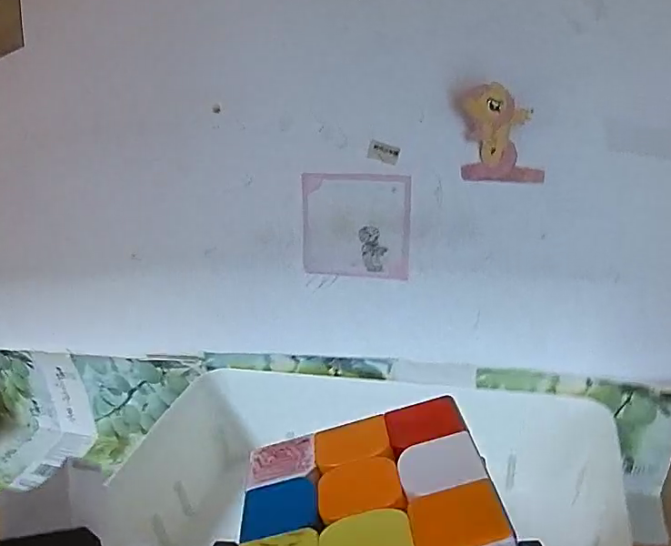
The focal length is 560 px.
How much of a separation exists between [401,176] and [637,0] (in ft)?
0.617

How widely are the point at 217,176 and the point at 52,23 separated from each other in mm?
204

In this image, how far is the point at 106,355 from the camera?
0.481 metres

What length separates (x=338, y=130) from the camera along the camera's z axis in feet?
1.165

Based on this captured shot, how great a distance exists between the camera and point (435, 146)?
34.0 cm

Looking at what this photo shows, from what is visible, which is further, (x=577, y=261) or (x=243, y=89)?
(x=243, y=89)

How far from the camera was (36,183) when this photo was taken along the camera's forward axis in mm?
441

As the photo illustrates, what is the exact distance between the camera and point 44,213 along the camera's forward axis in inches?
17.70

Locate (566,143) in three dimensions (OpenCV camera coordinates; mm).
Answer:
(135, -84, 314)

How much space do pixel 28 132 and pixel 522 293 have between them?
0.416 metres

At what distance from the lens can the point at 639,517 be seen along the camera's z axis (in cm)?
34.5

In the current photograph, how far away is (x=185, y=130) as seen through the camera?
386mm

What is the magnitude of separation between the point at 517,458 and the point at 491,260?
0.499ft

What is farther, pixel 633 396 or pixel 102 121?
pixel 102 121

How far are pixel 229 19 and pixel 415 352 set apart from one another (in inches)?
10.50

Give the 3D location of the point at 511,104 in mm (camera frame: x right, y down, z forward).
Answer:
(97, -101, 303)

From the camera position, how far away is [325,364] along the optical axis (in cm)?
41.6

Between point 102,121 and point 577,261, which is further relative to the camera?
point 102,121

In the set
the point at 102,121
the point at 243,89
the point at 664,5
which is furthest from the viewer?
the point at 102,121

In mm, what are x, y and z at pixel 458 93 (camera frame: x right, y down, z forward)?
(71, -112, 325)

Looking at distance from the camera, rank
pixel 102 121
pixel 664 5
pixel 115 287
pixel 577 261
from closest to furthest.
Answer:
pixel 664 5, pixel 577 261, pixel 102 121, pixel 115 287

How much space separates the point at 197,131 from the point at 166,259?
105 mm

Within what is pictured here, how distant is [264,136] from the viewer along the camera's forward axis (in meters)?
0.371
